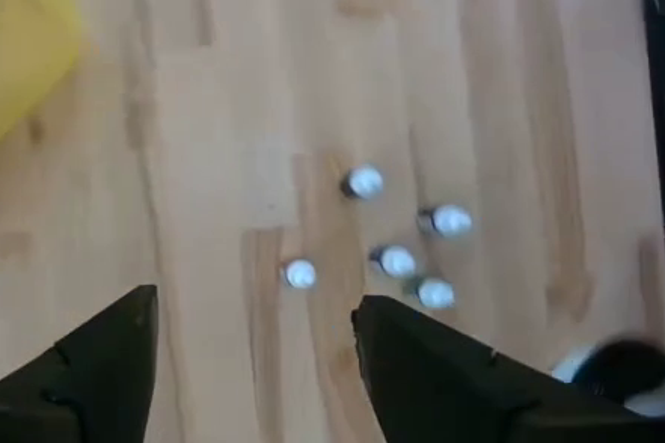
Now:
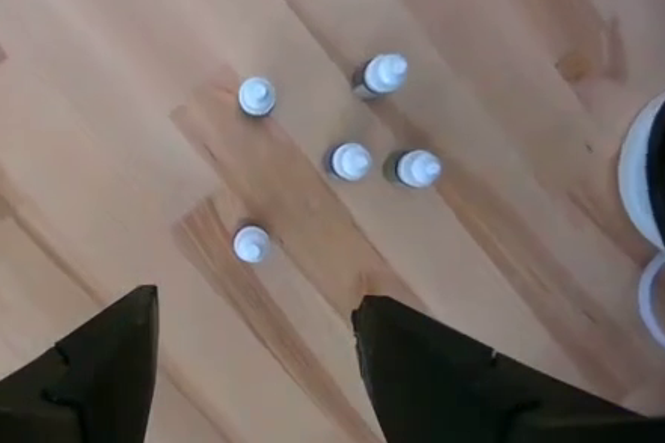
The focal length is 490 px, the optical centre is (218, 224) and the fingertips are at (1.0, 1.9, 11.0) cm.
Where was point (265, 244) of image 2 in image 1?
[314, 278]
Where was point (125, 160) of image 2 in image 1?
[243, 166]
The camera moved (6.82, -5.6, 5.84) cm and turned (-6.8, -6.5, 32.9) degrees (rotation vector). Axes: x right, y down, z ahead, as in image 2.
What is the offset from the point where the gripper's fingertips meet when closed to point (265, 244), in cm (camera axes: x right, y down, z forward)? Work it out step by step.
Match in image 1: (314, 278)
Lens distortion: small
Without the rotation = (314, 278) rotated by (6.8, 6.5, -32.9) degrees = (368, 145)
Disparity in x = 368 - 265 = 103 px
Pixels from centre = 368 - 218 = 150 px
Depth = (focal length * move right - pixels from centre * move ahead) / disparity = (490 * 6.82 - 150 * 5.84) / 103 = (3341.8 - 876) / 103 = 2465.8 / 103 = 23.9 cm
Right of the camera = (x - centre x) * depth / focal length = (265 - 218) * 23.9 / 490 = 2.3 cm
Down from the camera = (y - centre y) * depth / focal length = (244 - 224) * 23.9 / 490 = 1.0 cm
From the fingertips = (right, down, depth) - fingertips = (2.3, 1.0, 23.9) - (1.0, 1.9, 11.0) = (1.3, -0.9, 12.9) cm
If I closed now, would that point be between the fingertips? no
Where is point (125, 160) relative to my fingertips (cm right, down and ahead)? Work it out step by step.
Match in image 1: (243, 166)
Lens distortion: small
Without the rotation = (243, 166) rotated by (6.8, 6.5, -32.9) degrees = (244, 88)
Disparity in x = 244 - 125 = 119 px
Pixels from centre = 244 - 218 = 26 px
Depth = (focal length * move right - pixels from centre * move ahead) / disparity = (490 * 6.82 - 26 * 5.84) / 119 = (3341.8 - 151.84) / 119 = 3189.96 / 119 = 26.8 cm
Right of the camera = (x - centre x) * depth / focal length = (125 - 218) * 26.8 / 490 = -5.1 cm
Down from the camera = (y - centre y) * depth / focal length = (160 - 224) * 26.8 / 490 = -3.5 cm
From the fingertips = (right, down, depth) - fingertips = (-5.1, -3.5, 26.8) - (1.0, 1.9, 11.0) = (-6.1, -5.4, 15.8) cm
If I closed now, would that point be between the fingertips? no
